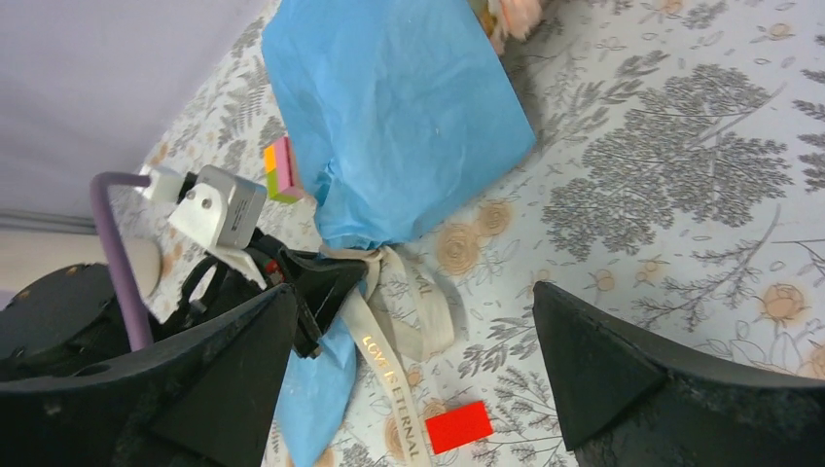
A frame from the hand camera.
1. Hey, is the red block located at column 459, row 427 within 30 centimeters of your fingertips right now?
Yes.
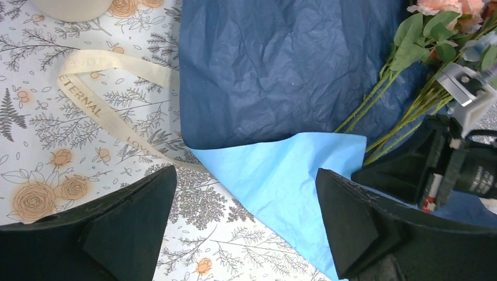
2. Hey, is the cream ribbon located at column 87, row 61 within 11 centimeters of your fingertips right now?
No.
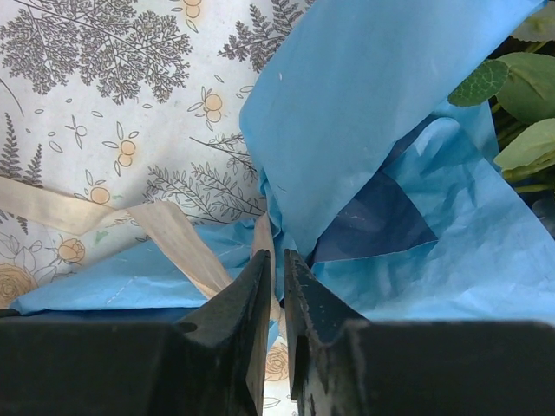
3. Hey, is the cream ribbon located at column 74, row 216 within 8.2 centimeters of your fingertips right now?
No.
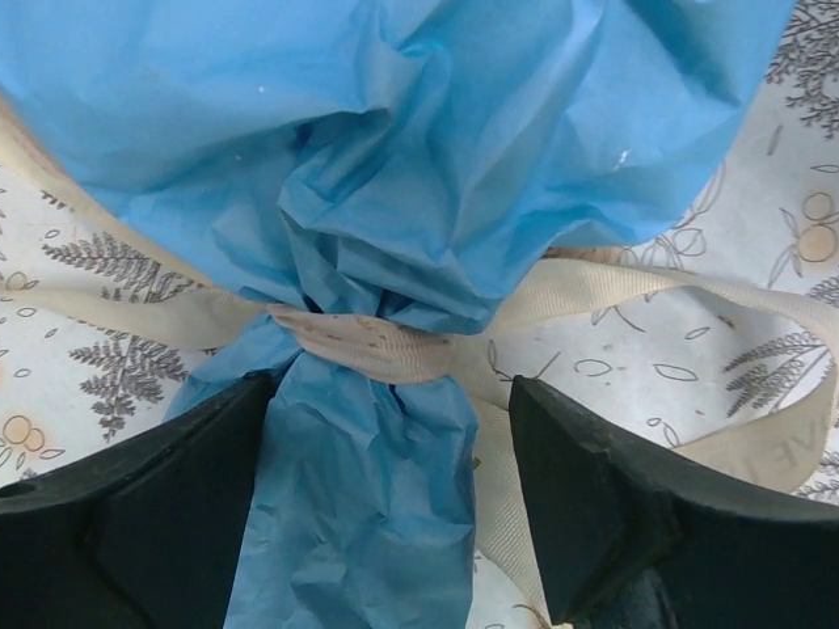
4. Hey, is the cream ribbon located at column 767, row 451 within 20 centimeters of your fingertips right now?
Yes.
